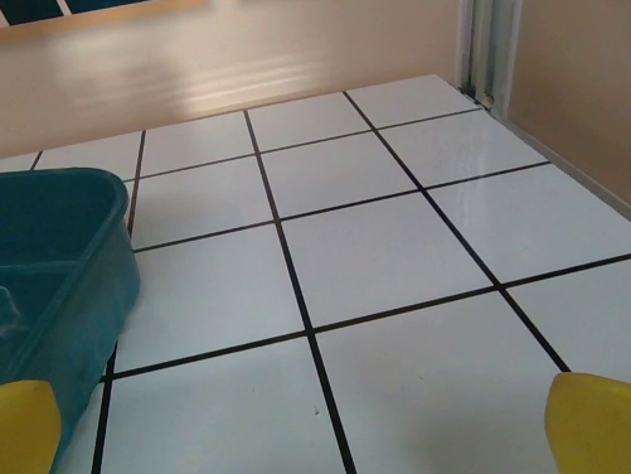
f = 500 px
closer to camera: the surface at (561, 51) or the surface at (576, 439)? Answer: The surface at (576, 439).
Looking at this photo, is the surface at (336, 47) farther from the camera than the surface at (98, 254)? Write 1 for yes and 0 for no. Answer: 1
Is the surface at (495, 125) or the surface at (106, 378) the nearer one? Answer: The surface at (106, 378).
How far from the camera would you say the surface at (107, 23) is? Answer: 16.5 in.
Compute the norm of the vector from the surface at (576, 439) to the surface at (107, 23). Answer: 18.1 in.
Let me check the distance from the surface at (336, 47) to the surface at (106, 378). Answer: 14.6 in.
